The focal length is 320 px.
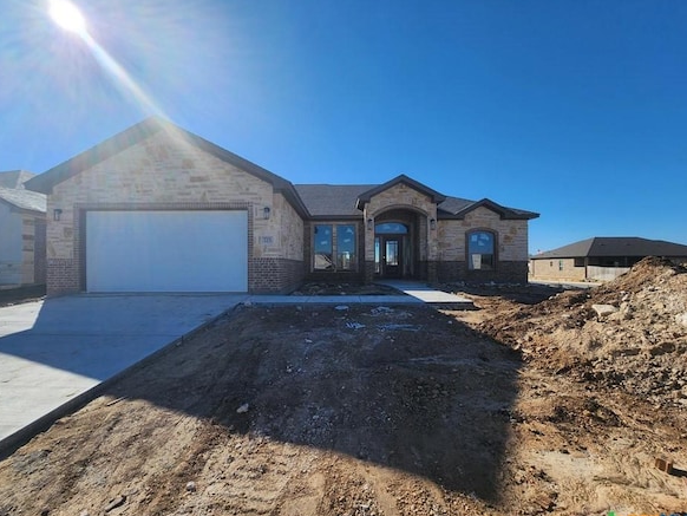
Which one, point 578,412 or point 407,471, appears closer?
point 407,471

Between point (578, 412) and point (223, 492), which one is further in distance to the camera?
point (578, 412)

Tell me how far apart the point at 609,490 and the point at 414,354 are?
2618mm

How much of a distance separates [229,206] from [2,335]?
6.29 metres

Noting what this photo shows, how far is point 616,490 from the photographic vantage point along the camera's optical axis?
2116 mm

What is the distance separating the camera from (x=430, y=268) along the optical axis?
1554cm

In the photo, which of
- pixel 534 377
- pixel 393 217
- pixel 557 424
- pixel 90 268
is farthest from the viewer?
pixel 393 217

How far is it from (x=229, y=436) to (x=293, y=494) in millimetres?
925

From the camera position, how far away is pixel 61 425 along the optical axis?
2.75 meters

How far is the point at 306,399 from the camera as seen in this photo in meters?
3.29

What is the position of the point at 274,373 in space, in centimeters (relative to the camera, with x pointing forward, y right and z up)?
(396, -88, -146)

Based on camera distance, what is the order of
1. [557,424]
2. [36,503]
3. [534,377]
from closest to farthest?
1. [36,503]
2. [557,424]
3. [534,377]

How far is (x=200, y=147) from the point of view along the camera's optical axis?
10382 mm

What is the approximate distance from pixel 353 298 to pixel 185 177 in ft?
22.1

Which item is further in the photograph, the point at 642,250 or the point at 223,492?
the point at 642,250

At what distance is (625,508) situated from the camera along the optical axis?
1.98 metres

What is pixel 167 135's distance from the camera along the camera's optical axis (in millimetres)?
10391

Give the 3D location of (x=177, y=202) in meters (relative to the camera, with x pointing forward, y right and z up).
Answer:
(10.31, -5.46, 1.81)

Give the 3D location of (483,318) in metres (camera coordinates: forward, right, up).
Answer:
(7.36, 3.18, -1.38)

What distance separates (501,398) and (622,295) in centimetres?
416

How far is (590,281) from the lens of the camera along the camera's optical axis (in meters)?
25.5

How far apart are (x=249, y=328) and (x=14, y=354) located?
3336mm

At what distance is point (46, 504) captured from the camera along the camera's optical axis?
192 cm
